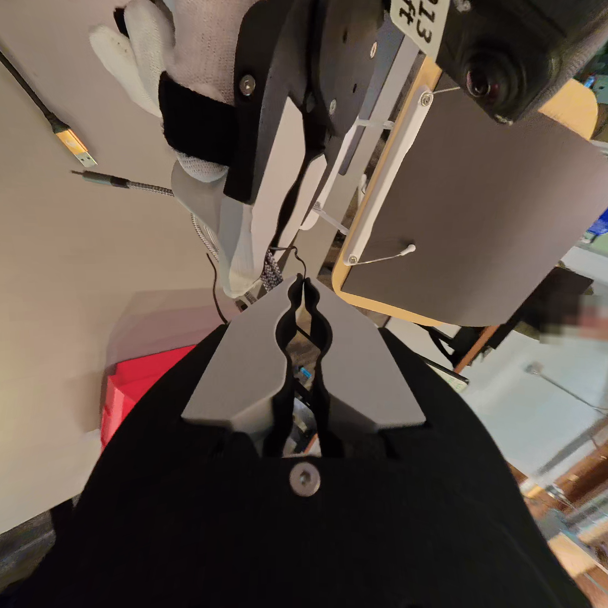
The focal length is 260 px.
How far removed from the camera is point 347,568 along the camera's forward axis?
0.039 meters

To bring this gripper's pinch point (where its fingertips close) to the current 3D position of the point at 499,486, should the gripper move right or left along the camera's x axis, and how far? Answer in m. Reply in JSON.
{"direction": "right", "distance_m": 0.040}

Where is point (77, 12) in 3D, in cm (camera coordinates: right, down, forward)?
(-17.4, -22.4, 19.6)

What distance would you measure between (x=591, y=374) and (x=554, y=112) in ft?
15.086

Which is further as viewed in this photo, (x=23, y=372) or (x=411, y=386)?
(x=23, y=372)

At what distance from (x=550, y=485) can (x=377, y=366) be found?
4.090 m

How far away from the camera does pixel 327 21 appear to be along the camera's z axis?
86 mm

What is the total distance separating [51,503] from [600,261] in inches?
169.43

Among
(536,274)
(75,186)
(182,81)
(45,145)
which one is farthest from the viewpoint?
(536,274)

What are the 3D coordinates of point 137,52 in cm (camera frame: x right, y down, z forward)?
(-7.4, -11.2, 11.4)

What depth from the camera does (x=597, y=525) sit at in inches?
84.66

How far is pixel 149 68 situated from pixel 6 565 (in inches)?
103.56

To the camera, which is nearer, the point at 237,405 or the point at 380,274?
the point at 237,405

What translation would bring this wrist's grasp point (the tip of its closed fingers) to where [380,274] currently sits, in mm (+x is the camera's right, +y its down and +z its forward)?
(117, -30, 239)

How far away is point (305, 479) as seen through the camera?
0.052 meters

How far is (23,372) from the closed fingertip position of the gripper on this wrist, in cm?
37.9

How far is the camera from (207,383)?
7.3cm

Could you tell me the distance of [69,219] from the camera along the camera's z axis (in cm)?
25.8

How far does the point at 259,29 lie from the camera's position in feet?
0.257

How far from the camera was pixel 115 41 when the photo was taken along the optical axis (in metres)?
0.114

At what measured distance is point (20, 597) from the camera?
3.9cm

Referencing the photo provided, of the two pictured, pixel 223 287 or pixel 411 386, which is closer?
pixel 411 386

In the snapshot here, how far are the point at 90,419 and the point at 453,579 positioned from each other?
1.759 ft

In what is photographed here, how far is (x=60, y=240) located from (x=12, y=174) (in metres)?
0.064

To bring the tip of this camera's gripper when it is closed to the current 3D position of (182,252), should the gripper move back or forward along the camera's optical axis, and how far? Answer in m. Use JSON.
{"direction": "forward", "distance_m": 0.213}

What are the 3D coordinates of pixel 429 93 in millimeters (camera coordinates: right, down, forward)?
(133, -223, 270)

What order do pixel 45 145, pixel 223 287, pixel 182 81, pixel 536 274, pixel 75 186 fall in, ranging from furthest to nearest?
pixel 536 274, pixel 75 186, pixel 45 145, pixel 223 287, pixel 182 81
